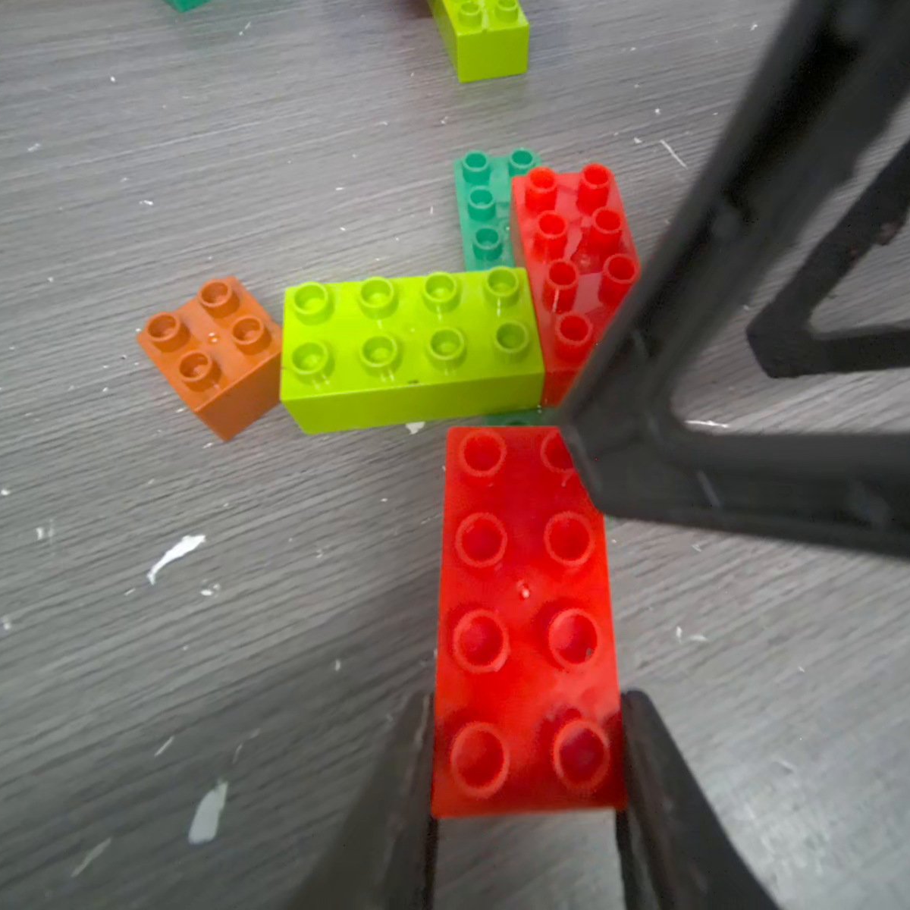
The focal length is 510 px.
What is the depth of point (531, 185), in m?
0.145
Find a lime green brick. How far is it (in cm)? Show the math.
Position in the image: (396, 349)
Opposite edges: (283, 360), (537, 335)
Span in pixels = √((537 - 283)² + (360 - 335)²) = 255 px
Actual span ≈ 6.2 cm
Depth = focal length × actual span / span in pixels = 510 × 6.2 / 255 = 12.4 cm
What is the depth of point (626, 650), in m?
0.138
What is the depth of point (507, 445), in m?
0.098
